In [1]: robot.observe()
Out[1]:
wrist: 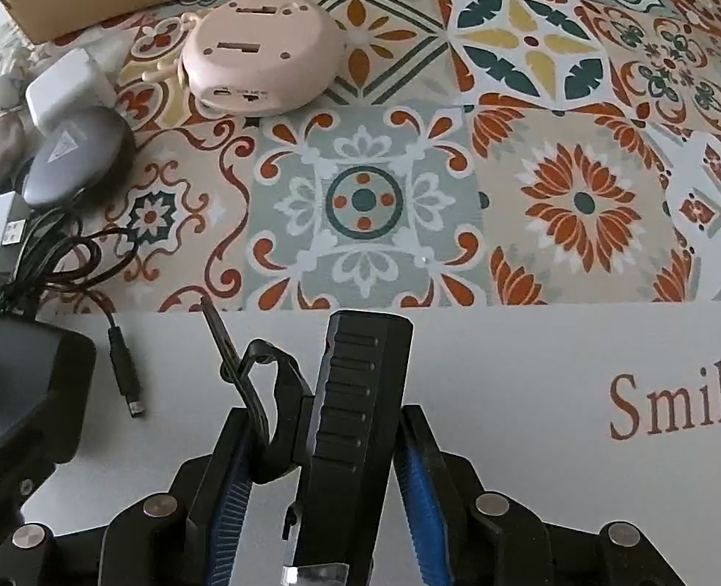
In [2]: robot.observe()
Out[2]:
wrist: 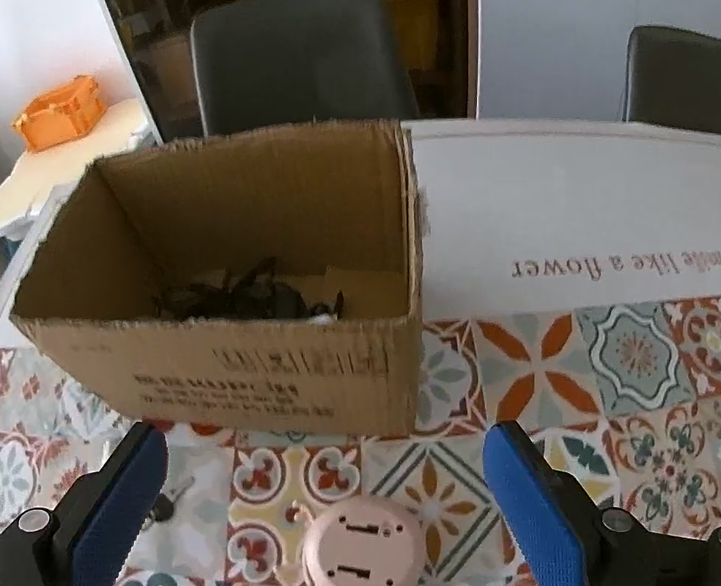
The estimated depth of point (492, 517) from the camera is 26cm.
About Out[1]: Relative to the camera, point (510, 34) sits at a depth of 20cm.
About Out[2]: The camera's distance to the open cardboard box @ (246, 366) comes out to 21cm.
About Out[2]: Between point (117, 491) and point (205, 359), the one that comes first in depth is point (117, 491).
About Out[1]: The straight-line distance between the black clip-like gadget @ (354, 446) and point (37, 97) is 23cm.
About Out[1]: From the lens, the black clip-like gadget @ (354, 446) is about 9cm away.
